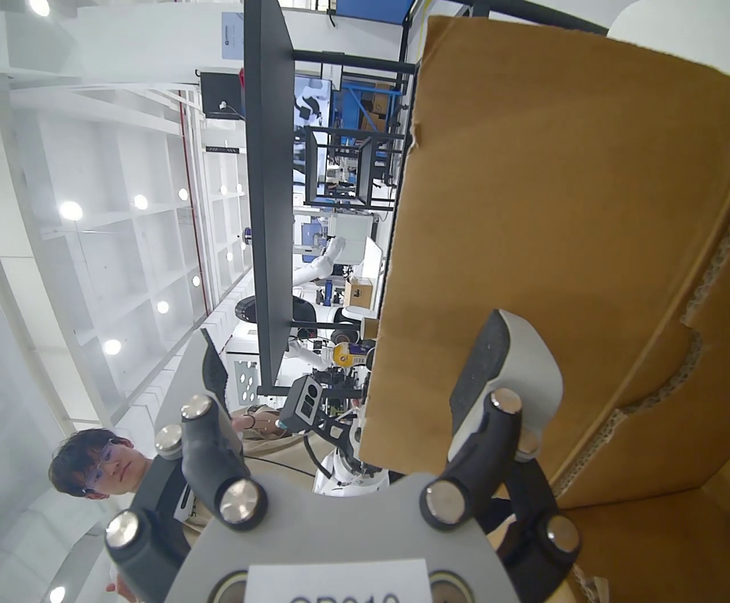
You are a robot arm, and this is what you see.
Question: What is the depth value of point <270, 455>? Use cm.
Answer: approximately 82.5 cm

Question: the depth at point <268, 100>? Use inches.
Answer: approximately 18.4 in

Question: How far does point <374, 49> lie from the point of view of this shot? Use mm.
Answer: approximately 3081 mm

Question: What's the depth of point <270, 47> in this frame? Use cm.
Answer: approximately 44.5 cm

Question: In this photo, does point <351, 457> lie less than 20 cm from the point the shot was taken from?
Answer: no

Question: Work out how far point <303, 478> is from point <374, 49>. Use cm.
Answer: approximately 425.3 cm

